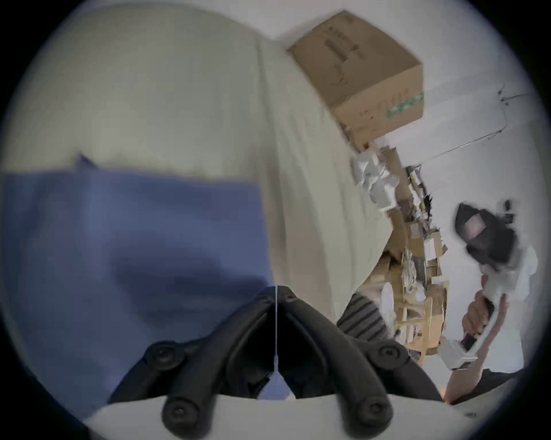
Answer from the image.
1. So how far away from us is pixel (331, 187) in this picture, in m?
about 0.300 m
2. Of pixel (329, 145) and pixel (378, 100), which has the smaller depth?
pixel (329, 145)
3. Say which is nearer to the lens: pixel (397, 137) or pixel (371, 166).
pixel (371, 166)
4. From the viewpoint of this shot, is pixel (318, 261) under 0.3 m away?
yes
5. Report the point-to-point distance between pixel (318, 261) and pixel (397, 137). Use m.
about 2.401 m
